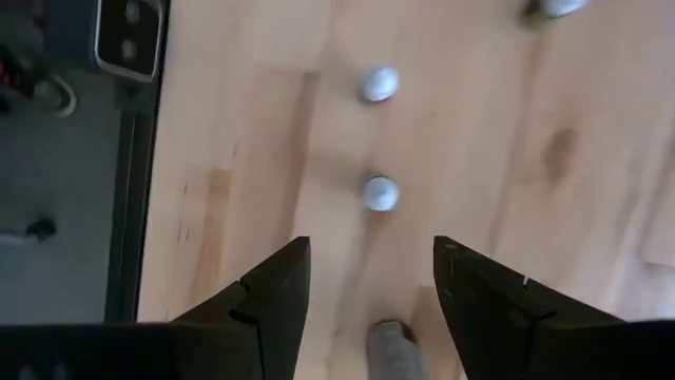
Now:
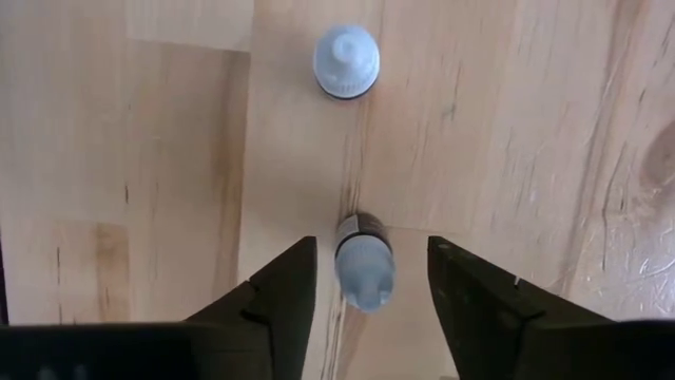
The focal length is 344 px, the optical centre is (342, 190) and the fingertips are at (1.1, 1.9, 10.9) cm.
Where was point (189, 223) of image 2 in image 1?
[270, 173]
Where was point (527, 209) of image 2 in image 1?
[476, 179]
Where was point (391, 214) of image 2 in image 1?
[395, 173]
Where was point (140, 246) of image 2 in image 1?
[238, 184]
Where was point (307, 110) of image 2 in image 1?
[348, 108]
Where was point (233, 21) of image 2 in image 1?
[311, 53]
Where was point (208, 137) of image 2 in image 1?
[288, 120]
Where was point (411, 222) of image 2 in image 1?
[408, 179]
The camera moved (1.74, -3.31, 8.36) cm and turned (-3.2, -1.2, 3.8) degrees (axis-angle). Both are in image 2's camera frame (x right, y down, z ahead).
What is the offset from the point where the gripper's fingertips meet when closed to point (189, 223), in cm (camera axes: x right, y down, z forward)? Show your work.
Same point in image 1: (270, 173)
Lens distortion: small
Corrected for the turn = (270, 173) rotated by (3.2, 1.2, -3.8) degrees = (276, 158)
Disparity in x = 276 − 189 = 87 px
Pixels from centre = 276 − 342 = -66 px
Depth = (focal length × move right − pixels from centre × move ahead) / disparity = (344 × 1.74 − (-66) × 8.36) / 87 = (598.56 − (-551.76)) / 87 = 1150.32 / 87 = 13.2 cm
Right of the camera = (x − centre x) × depth / focal length = (189 − 342) × 13.2 / 344 = -5.9 cm
Down from the camera = (y − centre y) × depth / focal length = (223 − 190) × 13.2 / 344 = 1.3 cm
From the fingertips = (right, down, depth) − fingertips = (-5.9, 1.3, 13.2) − (1.1, 1.9, 10.9) = (-7.0, -0.6, 2.3) cm
Would the fingertips close on that exact spot? no
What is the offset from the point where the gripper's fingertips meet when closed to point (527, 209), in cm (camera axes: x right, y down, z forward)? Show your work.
Same point in image 1: (476, 179)
Lens distortion: small
Corrected for the turn = (476, 179) rotated by (3.2, 1.2, -3.8) degrees = (483, 150)
Disparity in y = 150 − 209 = -59 px
Pixels from centre = 150 − 190 = -40 px
Depth = (focal length × move down − pixels from centre × move ahead) / disparity = (344 × (-3.31) − (-40) × 8.36) / (-59) = (-1138.64 − (-334.4)) / (-59) = -804.24 / (-59) = 13.6 cm
Right of the camera = (x − centre x) × depth / focal length = (527 − 342) × 13.6 / 344 = 7.3 cm
Down from the camera = (y − centre y) × depth / focal length = (209 − 190) × 13.6 / 344 = 0.8 cm
From the fingertips = (right, down, depth) − fingertips = (7.3, 0.8, 13.6) − (1.1, 1.9, 10.9) = (6.2, -1.1, 2.7) cm
Would the fingertips close on that exact spot? no
